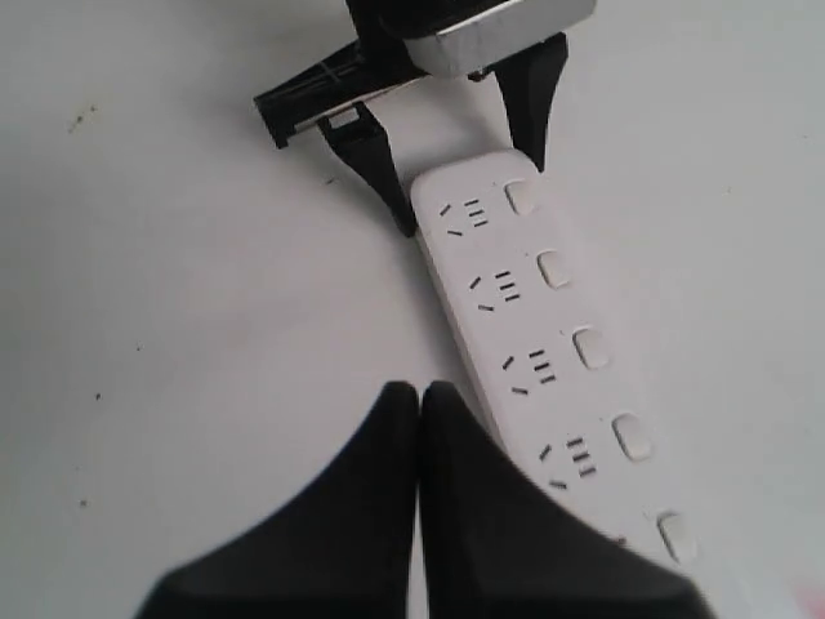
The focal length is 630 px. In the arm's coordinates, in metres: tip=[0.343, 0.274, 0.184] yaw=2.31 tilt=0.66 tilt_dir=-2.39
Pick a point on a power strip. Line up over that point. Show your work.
Power strip: at (569, 418)
Spot straight below the gripper: (409, 474)
Error right in the picture ≈ 0.073 m
Error up in the picture ≈ 0.025 m
Picture right, in the arm's axes = (cos(yaw), sin(yaw)) = (cos(2.31), sin(2.31)) = (-0.674, 0.739)
Picture up, in the arm's axes = (-sin(yaw), cos(yaw)) = (-0.739, -0.674)
Move = error right × picture right + error up × picture up = 0.073 × (-0.674, 0.739) + 0.025 × (-0.739, -0.674) = (-0.068, 0.037) m
Target = tip + move = (0.343, 0.274) + (-0.068, 0.037) = (0.275, 0.311) m
Length of the move = √((-0.068)² + 0.037²) = 0.077 m
Lined up already (within 0.02 m)? 0.077 ≥ 0.02, so no
